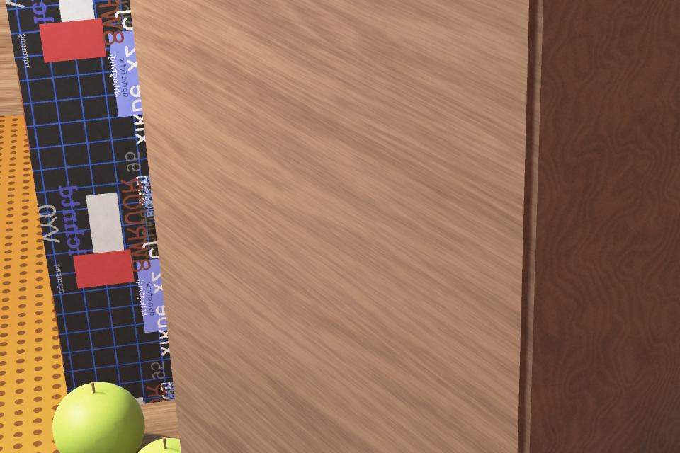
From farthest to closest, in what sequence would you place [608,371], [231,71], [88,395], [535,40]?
1. [88,395]
2. [231,71]
3. [608,371]
4. [535,40]

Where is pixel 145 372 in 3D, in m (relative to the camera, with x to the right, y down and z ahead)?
(-0.216, 0.162, 1.601)

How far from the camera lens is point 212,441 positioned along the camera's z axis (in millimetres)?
1048

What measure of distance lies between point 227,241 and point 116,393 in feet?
1.12

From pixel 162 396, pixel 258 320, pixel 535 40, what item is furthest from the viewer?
pixel 162 396

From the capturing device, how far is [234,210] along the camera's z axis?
901mm

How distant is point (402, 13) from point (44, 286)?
2319mm

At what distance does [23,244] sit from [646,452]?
2435 mm

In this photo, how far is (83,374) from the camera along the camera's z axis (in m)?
1.59

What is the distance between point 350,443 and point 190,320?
7.63 inches

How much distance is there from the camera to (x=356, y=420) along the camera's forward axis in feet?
2.80

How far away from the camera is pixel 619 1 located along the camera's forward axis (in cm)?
63.2

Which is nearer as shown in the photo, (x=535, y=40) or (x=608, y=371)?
(x=535, y=40)

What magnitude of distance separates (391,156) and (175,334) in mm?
362

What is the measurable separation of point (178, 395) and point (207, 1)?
35.0 centimetres

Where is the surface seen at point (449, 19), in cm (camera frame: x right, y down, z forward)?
(5.0, -9.4, 65.7)

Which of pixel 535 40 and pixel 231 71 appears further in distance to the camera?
pixel 231 71

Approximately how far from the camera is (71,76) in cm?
142.3

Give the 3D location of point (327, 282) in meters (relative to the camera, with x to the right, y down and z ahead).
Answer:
(-0.007, 0.032, 0.830)

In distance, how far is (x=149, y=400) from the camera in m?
1.62

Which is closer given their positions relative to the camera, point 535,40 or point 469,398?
point 535,40

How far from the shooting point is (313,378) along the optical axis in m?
0.88

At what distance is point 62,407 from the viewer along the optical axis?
1213 millimetres
